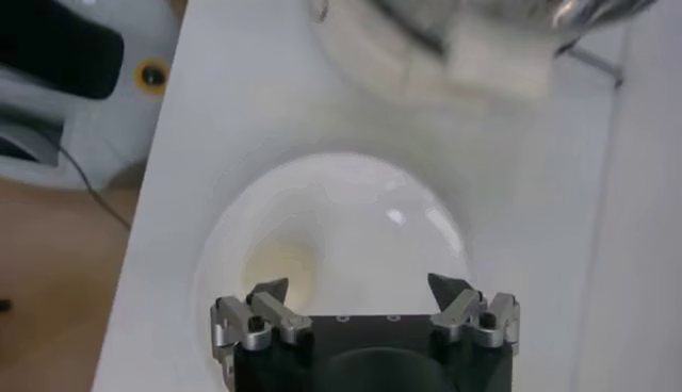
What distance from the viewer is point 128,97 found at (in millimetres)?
815

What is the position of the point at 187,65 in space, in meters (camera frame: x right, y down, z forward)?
(-0.169, -0.148, 0.377)

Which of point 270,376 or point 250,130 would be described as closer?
point 270,376

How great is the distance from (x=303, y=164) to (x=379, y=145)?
104mm

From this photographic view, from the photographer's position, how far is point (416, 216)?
0.414m

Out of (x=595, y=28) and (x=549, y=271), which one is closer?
(x=595, y=28)

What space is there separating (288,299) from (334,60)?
0.277m

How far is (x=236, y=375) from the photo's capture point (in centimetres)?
13.8

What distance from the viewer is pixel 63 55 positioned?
28.68 inches

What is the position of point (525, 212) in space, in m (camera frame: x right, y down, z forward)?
(0.245, 0.013, 0.470)

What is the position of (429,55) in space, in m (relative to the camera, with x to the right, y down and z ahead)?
(0.069, -0.116, 0.278)

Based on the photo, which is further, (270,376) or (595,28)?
(595,28)

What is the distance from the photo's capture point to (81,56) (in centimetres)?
75.1

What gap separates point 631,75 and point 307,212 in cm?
52.5

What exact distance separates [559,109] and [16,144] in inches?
41.90

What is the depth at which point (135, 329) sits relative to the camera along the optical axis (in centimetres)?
35.9

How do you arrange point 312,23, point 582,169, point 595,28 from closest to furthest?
point 595,28 → point 312,23 → point 582,169

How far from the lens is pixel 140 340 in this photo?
0.360m

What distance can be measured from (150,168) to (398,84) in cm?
27.2

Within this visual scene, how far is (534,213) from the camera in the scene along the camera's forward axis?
0.473 metres

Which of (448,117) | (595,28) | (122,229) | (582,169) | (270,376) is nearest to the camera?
(270,376)

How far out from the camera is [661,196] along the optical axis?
522 mm

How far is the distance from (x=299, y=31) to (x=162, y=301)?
0.336m
